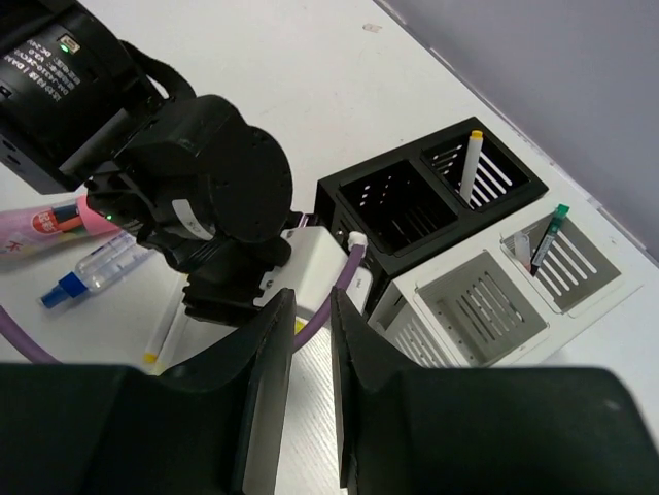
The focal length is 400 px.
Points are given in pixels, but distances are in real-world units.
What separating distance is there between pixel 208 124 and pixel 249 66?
0.496m

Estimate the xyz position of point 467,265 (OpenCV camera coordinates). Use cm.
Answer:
(11.7, 1.0, 34.2)

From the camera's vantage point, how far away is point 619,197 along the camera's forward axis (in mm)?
548

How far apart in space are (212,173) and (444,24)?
0.657m

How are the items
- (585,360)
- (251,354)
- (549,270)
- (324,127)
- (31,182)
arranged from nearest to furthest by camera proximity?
(251,354) < (31,182) < (549,270) < (585,360) < (324,127)

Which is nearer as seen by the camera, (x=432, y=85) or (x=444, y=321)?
(x=444, y=321)

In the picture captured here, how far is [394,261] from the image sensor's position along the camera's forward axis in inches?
12.45

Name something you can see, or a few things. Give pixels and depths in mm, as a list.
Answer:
- yellow-ended pen (471,166): 411 mm
- green-ended pen (546,240): 363 mm

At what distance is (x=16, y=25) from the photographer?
0.177 metres

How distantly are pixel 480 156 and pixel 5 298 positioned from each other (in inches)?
19.69

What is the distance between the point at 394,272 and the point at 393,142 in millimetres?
303

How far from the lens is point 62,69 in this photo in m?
0.183

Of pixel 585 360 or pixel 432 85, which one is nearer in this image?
pixel 585 360

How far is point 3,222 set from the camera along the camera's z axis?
39.0cm

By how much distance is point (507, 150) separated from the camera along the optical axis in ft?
1.280

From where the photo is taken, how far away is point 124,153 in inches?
7.56

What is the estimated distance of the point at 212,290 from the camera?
0.300 metres

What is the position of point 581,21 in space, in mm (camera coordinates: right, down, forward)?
(313, -289, 497)
